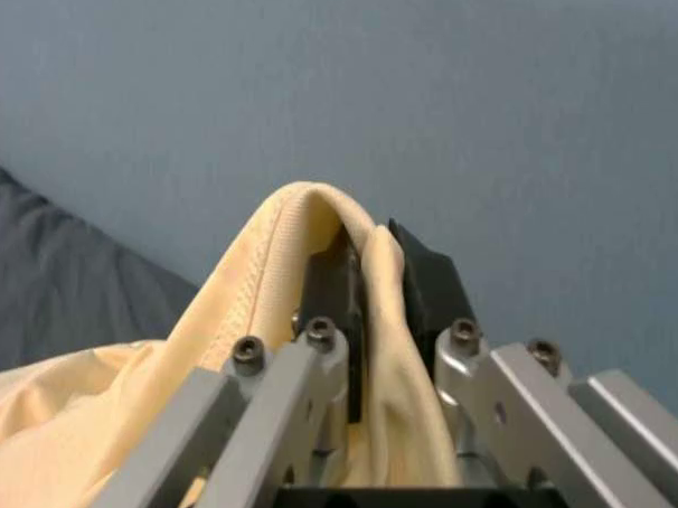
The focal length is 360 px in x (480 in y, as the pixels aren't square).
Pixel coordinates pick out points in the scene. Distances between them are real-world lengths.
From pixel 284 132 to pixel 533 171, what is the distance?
0.233 metres

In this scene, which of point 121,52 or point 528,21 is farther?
point 121,52

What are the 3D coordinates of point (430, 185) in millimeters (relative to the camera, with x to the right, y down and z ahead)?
(84, -47, 333)

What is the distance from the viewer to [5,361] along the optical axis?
36.5 centimetres

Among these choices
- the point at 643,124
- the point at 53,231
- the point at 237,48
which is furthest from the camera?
the point at 53,231

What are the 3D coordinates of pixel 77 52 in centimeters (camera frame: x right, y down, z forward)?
(-32.5, -18.8, 45.0)

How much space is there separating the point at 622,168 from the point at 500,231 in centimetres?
9.4

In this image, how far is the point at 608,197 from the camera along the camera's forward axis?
28.1cm

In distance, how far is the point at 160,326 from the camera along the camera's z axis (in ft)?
1.450

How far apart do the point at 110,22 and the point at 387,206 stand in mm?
355

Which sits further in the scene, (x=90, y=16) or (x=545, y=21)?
(x=90, y=16)

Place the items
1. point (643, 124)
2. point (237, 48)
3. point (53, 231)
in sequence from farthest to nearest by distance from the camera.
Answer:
point (53, 231)
point (237, 48)
point (643, 124)

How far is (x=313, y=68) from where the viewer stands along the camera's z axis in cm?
33.8

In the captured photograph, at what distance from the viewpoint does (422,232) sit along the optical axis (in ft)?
1.156

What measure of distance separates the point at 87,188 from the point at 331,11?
44.3cm

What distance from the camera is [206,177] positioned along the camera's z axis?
43.9 cm

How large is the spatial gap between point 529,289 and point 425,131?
14.5 cm

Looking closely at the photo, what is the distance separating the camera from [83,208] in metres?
0.565

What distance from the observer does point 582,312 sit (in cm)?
31.9

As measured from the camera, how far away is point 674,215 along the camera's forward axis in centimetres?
26.7

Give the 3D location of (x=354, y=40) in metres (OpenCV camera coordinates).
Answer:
(0.013, -0.139, 0.316)

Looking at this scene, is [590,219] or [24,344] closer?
[590,219]

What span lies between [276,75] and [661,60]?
0.994 ft
